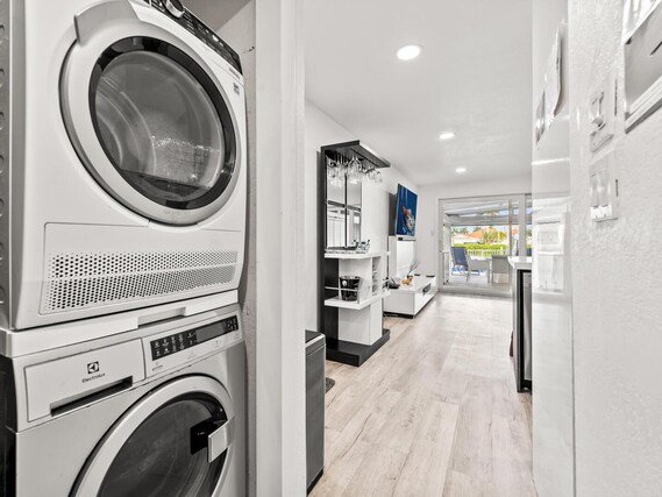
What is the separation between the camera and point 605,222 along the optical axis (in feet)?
2.09

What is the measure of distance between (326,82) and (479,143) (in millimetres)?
2731

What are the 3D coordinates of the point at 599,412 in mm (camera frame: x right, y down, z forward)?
(557, 342, 686)

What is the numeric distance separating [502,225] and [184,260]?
7475 millimetres

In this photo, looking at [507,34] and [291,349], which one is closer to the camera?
[291,349]

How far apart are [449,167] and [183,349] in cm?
576

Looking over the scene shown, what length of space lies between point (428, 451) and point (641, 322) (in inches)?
62.5

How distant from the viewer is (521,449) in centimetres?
178

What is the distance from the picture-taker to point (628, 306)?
542 millimetres

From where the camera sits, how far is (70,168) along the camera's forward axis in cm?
55

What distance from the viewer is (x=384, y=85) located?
277 centimetres

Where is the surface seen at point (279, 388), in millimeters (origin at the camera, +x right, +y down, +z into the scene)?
(-159, 427, 956)

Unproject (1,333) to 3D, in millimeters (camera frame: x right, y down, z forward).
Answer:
(-565, 146, 511)

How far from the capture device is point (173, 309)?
2.55ft

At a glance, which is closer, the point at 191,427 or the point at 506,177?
the point at 191,427

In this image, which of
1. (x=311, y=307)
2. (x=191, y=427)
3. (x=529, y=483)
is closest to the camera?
(x=191, y=427)

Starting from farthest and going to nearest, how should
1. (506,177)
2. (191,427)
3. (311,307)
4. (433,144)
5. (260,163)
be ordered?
(506,177)
(433,144)
(311,307)
(260,163)
(191,427)

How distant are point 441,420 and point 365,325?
120 centimetres

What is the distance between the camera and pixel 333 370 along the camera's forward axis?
279cm

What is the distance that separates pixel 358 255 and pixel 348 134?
1.81 m

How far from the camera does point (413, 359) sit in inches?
121

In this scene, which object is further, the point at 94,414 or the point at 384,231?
the point at 384,231

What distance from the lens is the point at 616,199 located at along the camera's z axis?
576 mm
